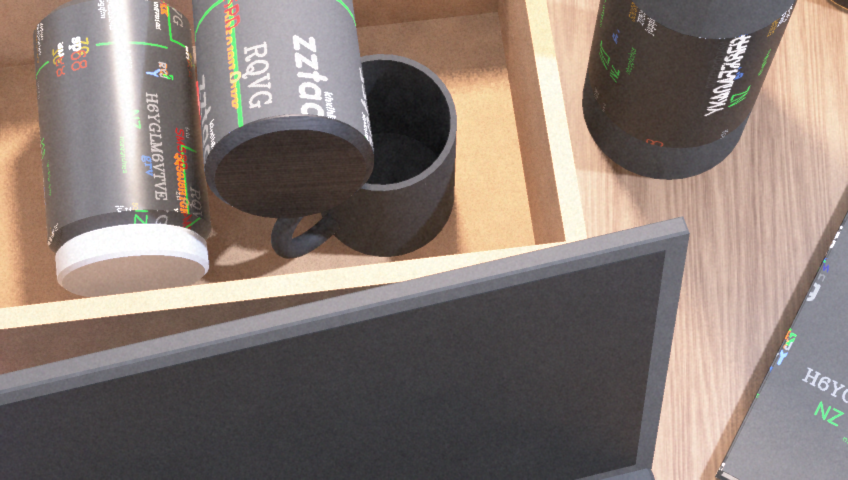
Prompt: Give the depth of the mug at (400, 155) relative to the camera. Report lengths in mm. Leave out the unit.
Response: 869

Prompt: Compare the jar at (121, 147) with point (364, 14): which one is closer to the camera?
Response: jar at (121, 147)

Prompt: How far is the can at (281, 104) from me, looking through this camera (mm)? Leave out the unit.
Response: 698

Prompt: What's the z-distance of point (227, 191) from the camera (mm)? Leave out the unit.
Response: 727

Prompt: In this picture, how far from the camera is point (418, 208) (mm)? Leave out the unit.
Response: 804

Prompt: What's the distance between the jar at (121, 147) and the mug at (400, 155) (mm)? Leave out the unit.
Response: 165

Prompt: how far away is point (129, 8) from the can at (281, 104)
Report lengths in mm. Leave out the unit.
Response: 130

